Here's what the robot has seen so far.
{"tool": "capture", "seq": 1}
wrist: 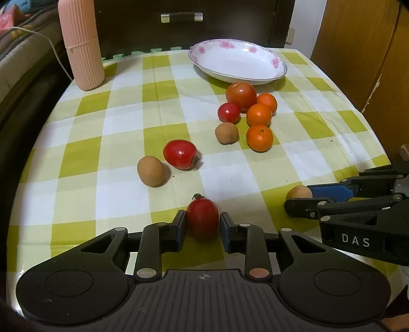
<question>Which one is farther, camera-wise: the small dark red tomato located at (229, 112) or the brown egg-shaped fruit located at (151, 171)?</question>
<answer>The small dark red tomato</answer>
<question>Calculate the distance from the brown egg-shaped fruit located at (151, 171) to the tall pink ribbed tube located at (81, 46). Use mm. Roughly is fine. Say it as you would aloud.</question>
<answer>Two hundred forty-eight millimetres</answer>
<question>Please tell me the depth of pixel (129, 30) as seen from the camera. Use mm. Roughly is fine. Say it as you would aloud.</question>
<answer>Three hundred twenty-one millimetres</answer>
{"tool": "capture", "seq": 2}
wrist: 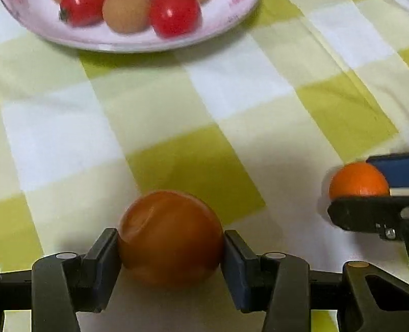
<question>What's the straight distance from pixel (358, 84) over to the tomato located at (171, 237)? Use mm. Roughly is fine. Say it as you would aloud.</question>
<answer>One hundred eighty-eight millimetres</answer>
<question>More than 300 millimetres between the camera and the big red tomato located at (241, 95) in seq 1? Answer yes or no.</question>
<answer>No</answer>
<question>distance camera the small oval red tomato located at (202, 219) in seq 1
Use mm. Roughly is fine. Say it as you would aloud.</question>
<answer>One hundred forty-three millimetres</answer>
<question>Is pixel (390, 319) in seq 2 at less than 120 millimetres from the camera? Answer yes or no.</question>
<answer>Yes</answer>
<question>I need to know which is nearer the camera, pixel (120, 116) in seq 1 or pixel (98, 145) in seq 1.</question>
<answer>Pixel (98, 145) in seq 1</answer>
